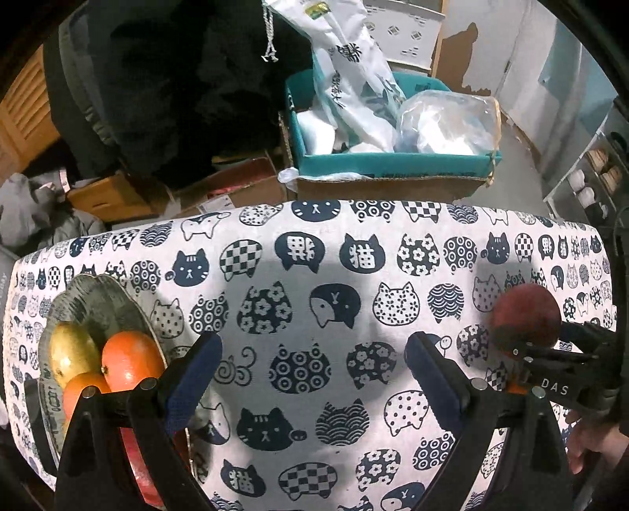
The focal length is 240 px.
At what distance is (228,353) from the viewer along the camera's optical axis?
0.157 metres

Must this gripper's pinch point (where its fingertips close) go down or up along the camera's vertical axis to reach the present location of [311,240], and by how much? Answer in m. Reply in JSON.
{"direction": "up", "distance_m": 0.054}

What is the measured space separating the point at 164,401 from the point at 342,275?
148mm

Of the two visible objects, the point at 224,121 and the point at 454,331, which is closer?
the point at 454,331

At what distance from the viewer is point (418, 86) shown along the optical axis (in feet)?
1.280

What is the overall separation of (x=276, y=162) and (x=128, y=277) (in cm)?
43.4

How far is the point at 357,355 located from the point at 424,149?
0.303 m

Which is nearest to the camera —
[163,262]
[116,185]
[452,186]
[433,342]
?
[433,342]

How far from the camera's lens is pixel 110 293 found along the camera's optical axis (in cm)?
18.6

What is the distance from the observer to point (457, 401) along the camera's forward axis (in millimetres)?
60

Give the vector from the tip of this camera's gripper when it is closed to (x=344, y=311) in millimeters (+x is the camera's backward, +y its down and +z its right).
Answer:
(-44, 0, 24)

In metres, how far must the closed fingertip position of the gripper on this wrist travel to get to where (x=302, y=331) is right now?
0.033

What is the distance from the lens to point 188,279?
190mm

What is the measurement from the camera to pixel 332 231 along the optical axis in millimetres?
192

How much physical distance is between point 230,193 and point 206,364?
46.4 centimetres

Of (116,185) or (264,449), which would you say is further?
(116,185)

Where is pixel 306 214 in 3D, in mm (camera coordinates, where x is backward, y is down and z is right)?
(-194, -41, -5)

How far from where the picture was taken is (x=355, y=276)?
0.184 metres

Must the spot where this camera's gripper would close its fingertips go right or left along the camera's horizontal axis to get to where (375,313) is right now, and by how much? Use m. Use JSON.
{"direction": "right", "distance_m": 0.048}

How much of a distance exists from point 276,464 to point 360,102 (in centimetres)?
43.2

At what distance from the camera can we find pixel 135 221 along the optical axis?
635 millimetres

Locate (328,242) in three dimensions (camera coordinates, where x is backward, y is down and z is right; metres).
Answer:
(-0.189, -0.018, 0.012)

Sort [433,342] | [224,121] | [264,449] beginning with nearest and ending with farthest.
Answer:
[264,449], [433,342], [224,121]

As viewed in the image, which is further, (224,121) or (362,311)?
(224,121)

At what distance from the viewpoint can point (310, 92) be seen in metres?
0.368

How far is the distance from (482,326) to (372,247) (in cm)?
13.1

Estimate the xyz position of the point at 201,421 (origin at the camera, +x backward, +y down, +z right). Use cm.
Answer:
(-14.1, 11.9, -8.5)
